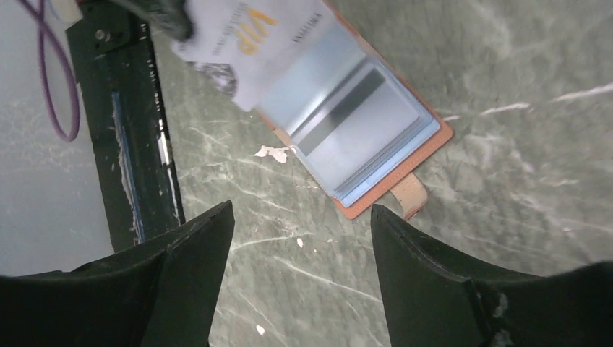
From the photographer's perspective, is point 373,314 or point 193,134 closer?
point 373,314

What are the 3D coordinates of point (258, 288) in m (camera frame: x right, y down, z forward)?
(-0.053, 0.114, 0.306)

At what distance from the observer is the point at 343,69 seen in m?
0.238

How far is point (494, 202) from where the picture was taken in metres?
0.216

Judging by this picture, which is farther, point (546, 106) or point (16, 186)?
point (16, 186)

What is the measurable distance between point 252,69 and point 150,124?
233mm

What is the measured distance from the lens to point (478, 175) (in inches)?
8.59

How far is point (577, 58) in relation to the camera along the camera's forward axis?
7.46 inches

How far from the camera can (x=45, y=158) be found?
426mm

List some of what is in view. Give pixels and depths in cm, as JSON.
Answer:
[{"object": "holder", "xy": [394, 163], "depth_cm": 23.1}]

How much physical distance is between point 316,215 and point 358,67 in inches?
4.93

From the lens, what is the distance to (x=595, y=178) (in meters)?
0.192

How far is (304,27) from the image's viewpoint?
130 millimetres

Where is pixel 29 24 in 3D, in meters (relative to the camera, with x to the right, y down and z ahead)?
(-0.369, -0.192, 0.407)

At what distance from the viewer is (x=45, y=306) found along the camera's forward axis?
0.047 metres

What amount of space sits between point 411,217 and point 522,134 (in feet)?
0.306

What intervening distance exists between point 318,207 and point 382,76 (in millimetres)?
118

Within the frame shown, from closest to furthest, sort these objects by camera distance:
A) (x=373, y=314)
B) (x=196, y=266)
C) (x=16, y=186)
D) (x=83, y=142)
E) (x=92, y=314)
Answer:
(x=92, y=314) < (x=196, y=266) < (x=373, y=314) < (x=83, y=142) < (x=16, y=186)
